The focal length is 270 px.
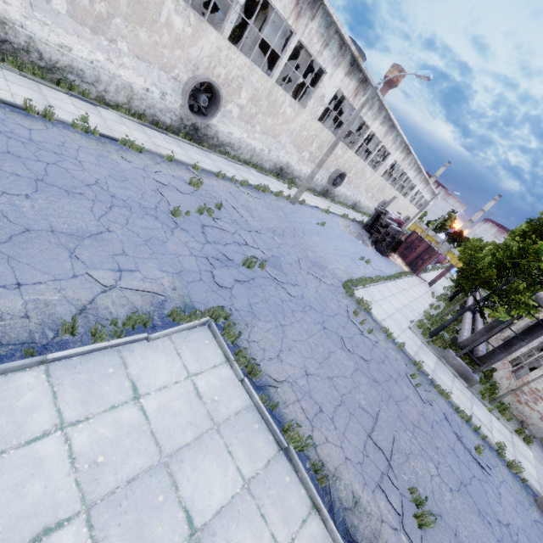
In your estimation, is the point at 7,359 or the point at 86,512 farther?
the point at 7,359

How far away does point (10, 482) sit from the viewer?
301cm

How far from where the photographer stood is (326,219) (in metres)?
23.1

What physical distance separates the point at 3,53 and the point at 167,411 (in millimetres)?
14120

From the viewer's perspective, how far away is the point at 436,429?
29.2 feet

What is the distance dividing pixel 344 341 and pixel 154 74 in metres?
14.9

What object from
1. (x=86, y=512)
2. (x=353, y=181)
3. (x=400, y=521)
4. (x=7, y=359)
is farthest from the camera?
(x=353, y=181)

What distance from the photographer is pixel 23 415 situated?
3.46 m

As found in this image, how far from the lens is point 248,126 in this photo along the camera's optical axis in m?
18.3

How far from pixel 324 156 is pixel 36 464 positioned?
19115 millimetres

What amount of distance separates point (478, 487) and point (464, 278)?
33.5 feet

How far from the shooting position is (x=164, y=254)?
7.39 metres

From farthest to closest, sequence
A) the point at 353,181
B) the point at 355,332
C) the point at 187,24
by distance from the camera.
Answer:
the point at 353,181, the point at 187,24, the point at 355,332

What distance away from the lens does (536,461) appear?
1176cm

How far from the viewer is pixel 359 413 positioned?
7270mm

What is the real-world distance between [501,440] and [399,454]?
311 inches

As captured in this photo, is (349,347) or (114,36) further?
(114,36)

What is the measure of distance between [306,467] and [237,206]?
10.6 metres

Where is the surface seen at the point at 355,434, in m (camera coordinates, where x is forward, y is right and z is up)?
(6.62, 2.06, -3.98)

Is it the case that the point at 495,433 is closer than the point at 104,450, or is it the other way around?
the point at 104,450

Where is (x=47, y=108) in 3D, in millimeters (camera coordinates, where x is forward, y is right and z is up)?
(8711, -7173, 5240)

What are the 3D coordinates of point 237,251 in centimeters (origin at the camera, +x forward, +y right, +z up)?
(988, -125, 73)

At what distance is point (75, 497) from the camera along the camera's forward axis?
321 cm
